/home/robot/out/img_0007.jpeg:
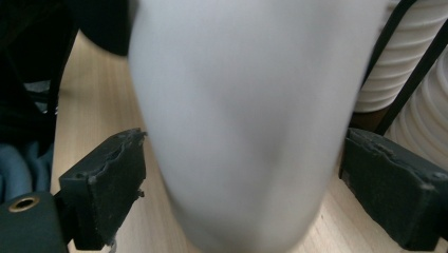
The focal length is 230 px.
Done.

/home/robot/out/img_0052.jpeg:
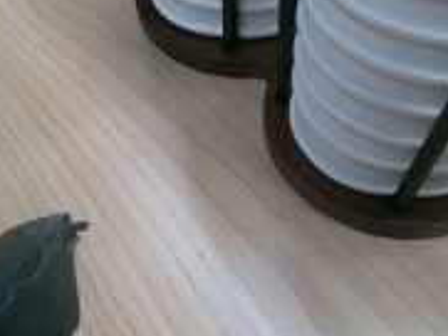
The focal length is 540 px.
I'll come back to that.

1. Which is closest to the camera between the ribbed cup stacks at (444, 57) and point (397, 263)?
ribbed cup stacks at (444, 57)
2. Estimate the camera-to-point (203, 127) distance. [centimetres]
23.1
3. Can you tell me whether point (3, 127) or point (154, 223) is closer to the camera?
point (154, 223)
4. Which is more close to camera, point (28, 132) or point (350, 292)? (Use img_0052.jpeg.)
point (350, 292)
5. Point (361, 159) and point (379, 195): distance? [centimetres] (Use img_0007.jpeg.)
1.3
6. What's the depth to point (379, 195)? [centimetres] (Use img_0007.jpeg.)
7.1
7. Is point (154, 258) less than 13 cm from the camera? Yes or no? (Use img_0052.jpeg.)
no
